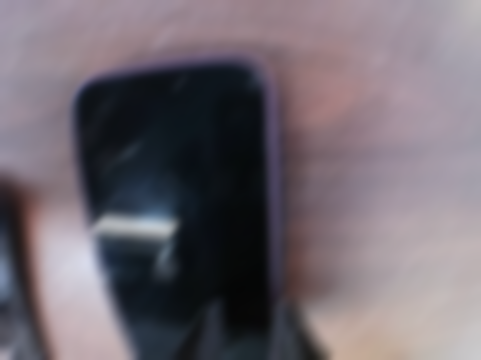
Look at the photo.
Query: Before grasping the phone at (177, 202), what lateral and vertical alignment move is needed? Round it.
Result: 1 inch to the left, 2 inches up
